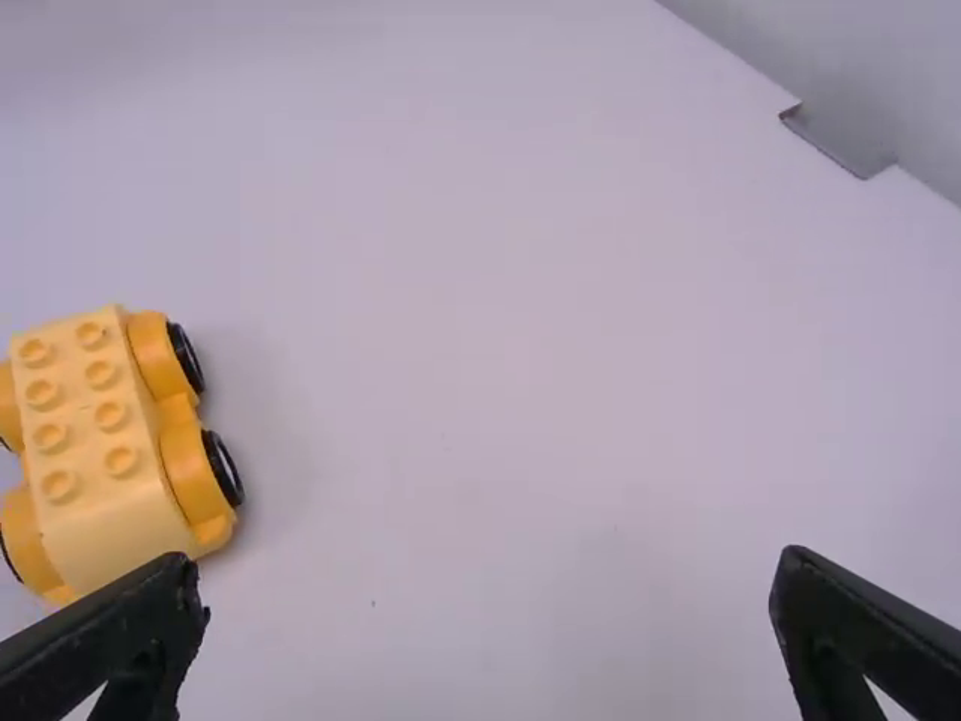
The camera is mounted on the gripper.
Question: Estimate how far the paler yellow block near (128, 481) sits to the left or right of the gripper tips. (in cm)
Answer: 9.9 left

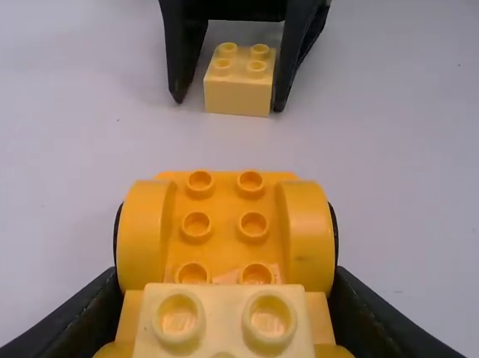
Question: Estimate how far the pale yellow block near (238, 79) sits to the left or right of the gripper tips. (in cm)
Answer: 0.8 right

